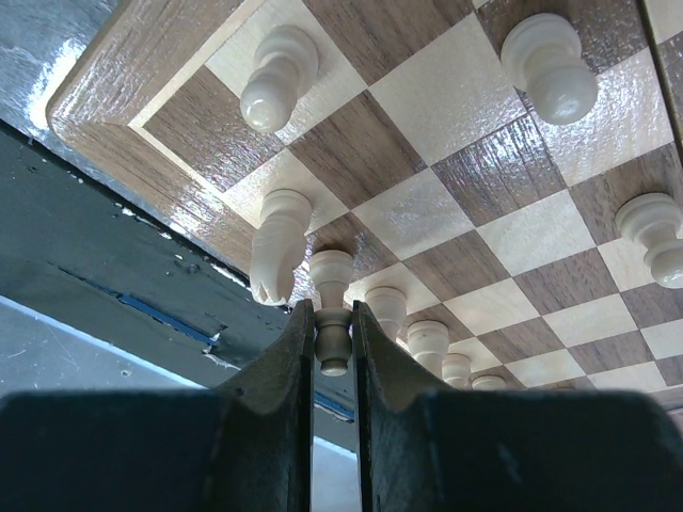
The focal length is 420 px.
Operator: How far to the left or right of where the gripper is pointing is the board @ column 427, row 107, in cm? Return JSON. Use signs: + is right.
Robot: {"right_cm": 2.6}
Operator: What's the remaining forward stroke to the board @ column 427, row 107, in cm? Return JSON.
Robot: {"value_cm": 1.9}
